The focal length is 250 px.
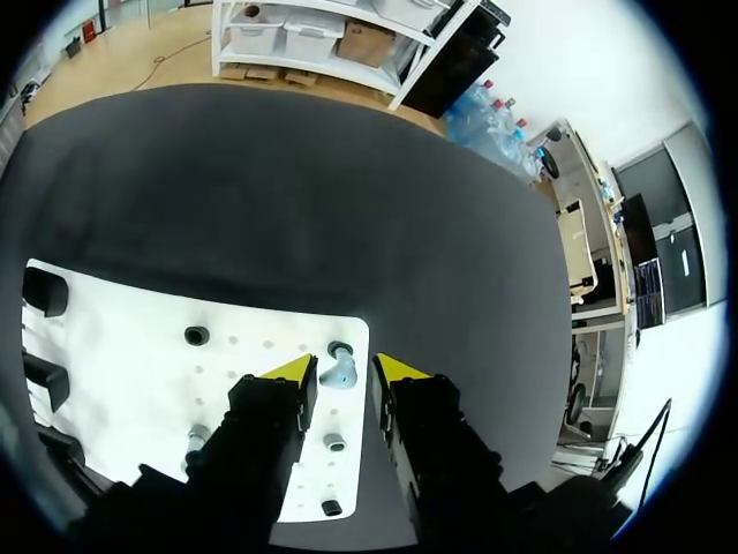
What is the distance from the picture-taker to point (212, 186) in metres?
0.134

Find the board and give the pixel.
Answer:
(128, 347)

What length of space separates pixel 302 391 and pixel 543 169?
5.943ft

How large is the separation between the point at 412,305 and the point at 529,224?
0.753ft

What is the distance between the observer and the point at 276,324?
0.126 meters

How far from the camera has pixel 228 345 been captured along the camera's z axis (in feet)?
0.377

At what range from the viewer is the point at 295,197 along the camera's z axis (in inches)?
6.03

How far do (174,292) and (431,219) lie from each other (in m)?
0.192

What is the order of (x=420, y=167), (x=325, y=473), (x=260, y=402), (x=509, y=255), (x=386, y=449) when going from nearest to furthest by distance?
(x=260, y=402) → (x=325, y=473) → (x=386, y=449) → (x=420, y=167) → (x=509, y=255)

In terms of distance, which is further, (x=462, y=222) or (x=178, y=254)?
(x=462, y=222)

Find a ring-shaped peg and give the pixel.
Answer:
[197, 335]

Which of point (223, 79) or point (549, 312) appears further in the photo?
point (223, 79)

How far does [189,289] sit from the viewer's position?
0.387 feet

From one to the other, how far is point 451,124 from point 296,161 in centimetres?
165.9

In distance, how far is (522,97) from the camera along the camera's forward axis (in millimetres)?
1175

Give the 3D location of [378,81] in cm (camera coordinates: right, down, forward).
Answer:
(14.3, -108.8, 110.1)

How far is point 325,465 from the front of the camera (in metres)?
0.115

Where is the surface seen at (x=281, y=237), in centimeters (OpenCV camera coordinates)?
(-4.4, -2.0, 14.5)

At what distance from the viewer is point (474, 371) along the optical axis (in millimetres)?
176
